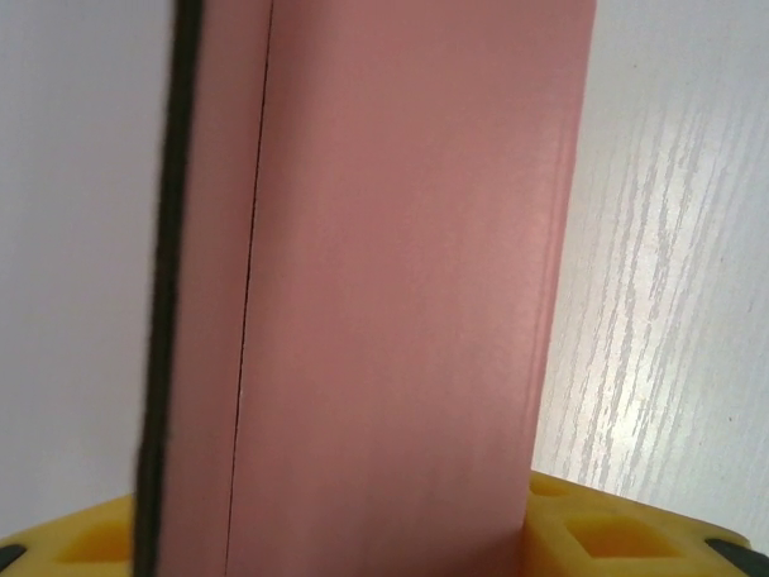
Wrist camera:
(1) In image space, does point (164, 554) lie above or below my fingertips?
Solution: below
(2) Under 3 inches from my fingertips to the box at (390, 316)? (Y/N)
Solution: Y
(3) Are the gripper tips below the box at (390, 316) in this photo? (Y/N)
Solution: Y
